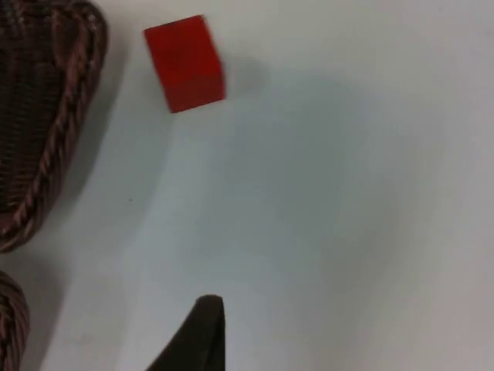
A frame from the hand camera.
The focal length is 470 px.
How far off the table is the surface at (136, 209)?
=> It's 0 millimeters up.
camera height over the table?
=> The camera is at 358 millimeters.
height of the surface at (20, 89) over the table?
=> It's 16 millimeters up.
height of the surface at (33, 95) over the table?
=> It's 16 millimeters up.
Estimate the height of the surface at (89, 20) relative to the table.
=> It's 68 millimeters up.
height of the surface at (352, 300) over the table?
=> Its height is 0 millimeters.
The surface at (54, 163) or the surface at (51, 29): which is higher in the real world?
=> The surface at (54, 163) is higher.
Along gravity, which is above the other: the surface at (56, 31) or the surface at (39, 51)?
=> The surface at (56, 31) is higher.
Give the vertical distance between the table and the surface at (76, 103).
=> It's 65 millimeters up.
